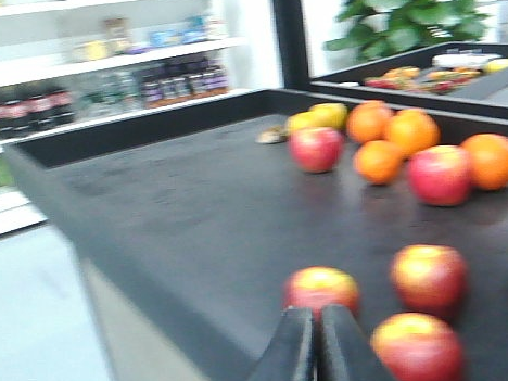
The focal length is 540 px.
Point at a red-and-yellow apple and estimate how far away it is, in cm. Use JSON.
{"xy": [427, 272], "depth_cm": 52.7}
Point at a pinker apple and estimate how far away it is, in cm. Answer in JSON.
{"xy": [316, 148], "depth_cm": 100.0}
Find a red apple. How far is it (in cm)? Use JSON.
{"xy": [417, 345], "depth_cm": 41.8}
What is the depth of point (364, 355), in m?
0.095
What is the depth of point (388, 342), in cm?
42.9
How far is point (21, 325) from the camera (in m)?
1.875
